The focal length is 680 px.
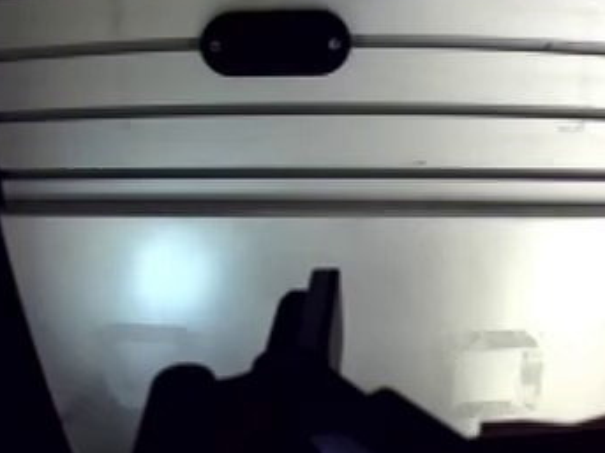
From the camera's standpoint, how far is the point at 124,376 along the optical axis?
59.6cm

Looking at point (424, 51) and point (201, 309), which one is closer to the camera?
point (424, 51)

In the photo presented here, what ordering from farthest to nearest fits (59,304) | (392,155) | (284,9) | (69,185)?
(59,304) → (69,185) → (392,155) → (284,9)

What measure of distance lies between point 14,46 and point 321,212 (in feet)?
0.895

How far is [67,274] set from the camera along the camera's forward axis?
1.804 feet

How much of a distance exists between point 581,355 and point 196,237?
345 millimetres

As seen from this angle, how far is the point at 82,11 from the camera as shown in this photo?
0.462 meters

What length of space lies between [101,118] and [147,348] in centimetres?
20.4

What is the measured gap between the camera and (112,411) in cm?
61.9

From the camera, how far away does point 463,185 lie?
1.645ft

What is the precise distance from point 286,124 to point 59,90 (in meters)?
0.180

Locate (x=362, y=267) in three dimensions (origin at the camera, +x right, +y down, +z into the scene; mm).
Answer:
(47, 32, 528)

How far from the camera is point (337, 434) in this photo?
3.97 inches

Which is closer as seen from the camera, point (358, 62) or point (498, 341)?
point (358, 62)

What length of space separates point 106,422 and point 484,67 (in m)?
0.473

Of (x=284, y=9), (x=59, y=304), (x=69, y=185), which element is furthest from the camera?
(x=59, y=304)

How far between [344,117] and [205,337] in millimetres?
223

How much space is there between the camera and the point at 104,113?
1.647ft

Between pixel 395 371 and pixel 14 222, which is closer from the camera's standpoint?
pixel 14 222

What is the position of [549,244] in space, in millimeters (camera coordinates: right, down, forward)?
(193, 15, 508)

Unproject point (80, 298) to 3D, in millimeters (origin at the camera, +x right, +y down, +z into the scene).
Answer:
(-192, 62, 560)

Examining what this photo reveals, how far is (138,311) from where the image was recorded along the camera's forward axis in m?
0.561

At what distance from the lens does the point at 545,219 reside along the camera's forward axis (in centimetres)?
49.7
